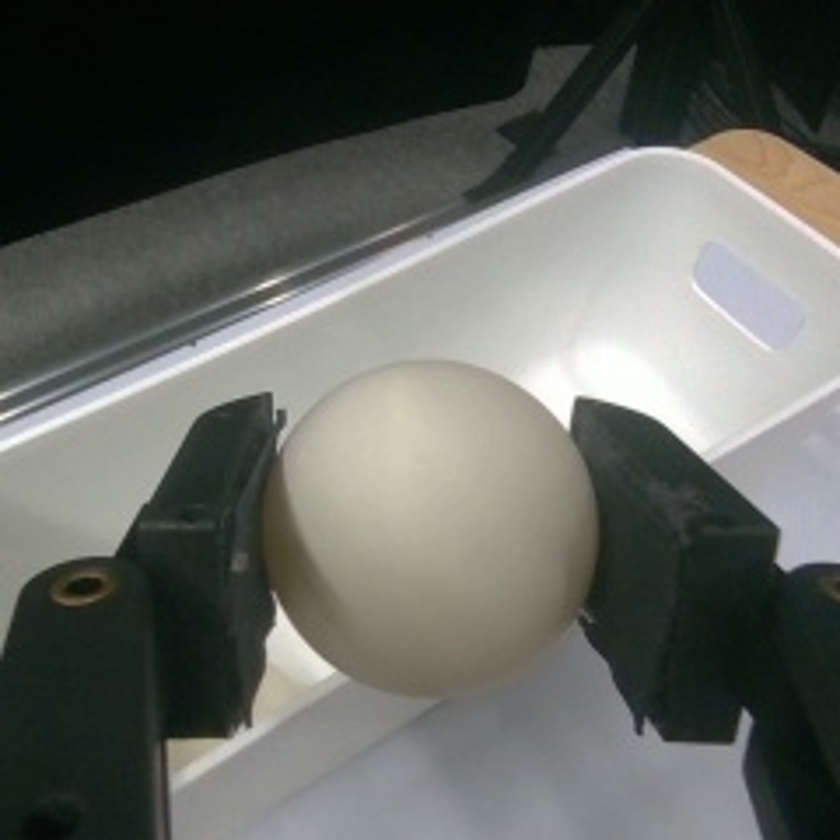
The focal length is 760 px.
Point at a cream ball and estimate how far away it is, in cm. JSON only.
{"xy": [428, 526], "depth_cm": 8.1}
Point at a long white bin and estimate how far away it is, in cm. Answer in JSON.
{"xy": [582, 299], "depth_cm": 28.8}
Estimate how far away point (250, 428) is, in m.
0.093
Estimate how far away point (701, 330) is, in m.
0.264
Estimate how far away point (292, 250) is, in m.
1.327
